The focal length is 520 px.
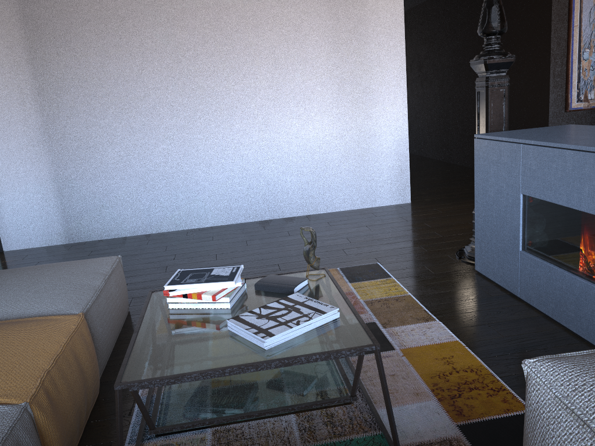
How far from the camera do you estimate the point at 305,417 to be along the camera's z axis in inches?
73.4

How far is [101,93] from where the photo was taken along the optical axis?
460cm

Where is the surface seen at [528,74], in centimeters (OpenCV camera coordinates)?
(249, -164, 555)

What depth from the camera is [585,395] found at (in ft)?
2.61

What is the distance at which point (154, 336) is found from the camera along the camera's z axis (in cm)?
171

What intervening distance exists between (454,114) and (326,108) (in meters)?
3.21

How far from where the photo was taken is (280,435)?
1776 millimetres

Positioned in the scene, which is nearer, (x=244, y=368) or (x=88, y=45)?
(x=244, y=368)

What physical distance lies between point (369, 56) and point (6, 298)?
380cm

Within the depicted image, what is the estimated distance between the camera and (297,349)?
153 cm

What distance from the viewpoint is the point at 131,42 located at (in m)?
4.55

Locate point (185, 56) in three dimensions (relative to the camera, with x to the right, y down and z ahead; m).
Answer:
(-1.01, -1.53, 4.64)

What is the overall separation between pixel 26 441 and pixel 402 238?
10.1 feet

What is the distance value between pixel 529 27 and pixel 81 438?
18.4 feet

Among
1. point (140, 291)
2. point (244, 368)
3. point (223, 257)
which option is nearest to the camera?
point (244, 368)

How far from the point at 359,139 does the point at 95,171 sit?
2513mm

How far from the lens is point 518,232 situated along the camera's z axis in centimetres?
265

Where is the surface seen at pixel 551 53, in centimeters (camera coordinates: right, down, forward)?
(254, -172, 514)

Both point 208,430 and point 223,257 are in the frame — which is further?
point 223,257

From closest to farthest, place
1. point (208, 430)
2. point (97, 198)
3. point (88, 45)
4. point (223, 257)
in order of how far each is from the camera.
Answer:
point (208, 430) → point (223, 257) → point (88, 45) → point (97, 198)

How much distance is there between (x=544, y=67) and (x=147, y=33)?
392 centimetres

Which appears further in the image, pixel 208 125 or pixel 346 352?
pixel 208 125

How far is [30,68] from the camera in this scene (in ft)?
14.7
